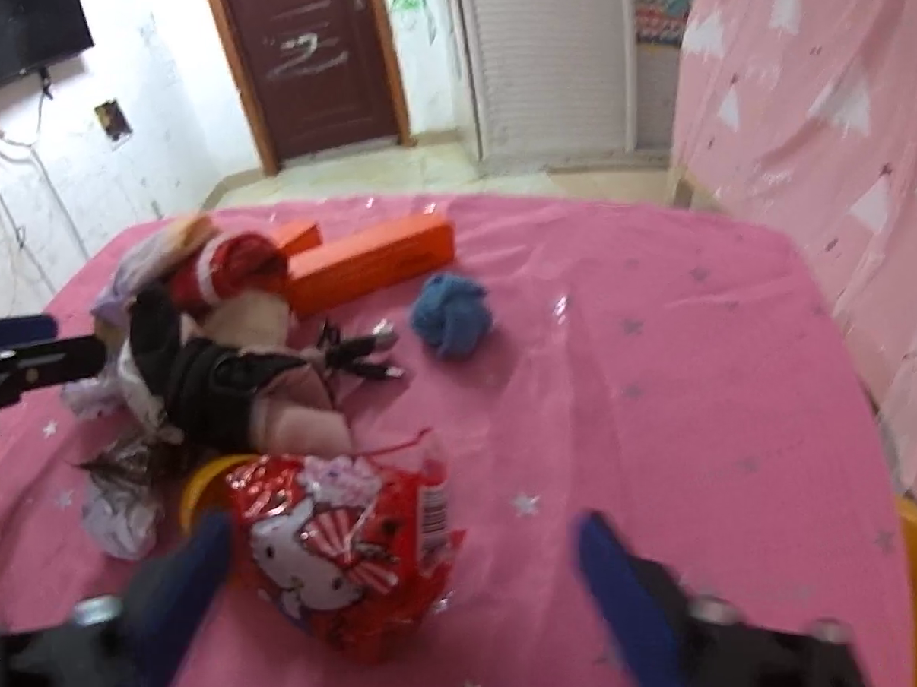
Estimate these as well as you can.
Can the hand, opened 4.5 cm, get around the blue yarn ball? yes
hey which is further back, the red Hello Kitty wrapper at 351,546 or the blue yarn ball the blue yarn ball
